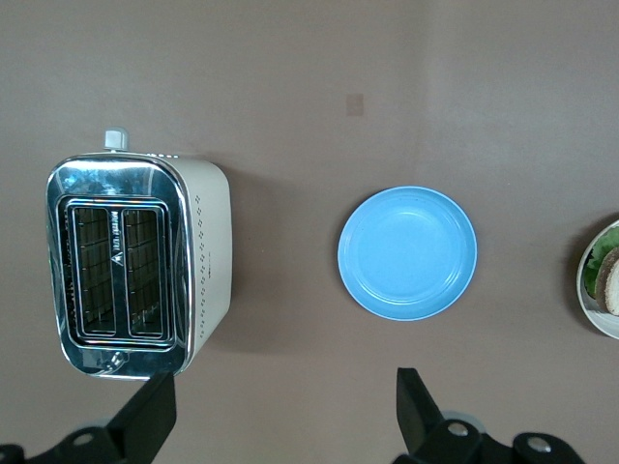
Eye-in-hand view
Which side, left or right, should the arm veer to deliberately nudge the toaster?
=> left
Which side should I shove the toaster from, left or right, so it slides out of the frame across the closer side edge?
=> right
